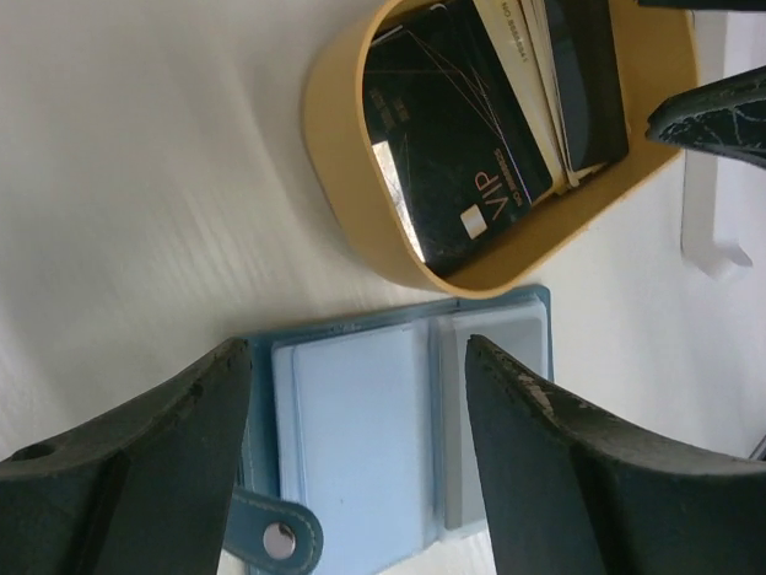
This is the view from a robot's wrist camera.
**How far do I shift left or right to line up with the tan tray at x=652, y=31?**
Right 0.139 m.

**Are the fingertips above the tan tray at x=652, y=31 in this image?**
No.

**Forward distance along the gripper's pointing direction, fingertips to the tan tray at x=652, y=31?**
0.166 m.

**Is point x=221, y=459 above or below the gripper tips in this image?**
Below.

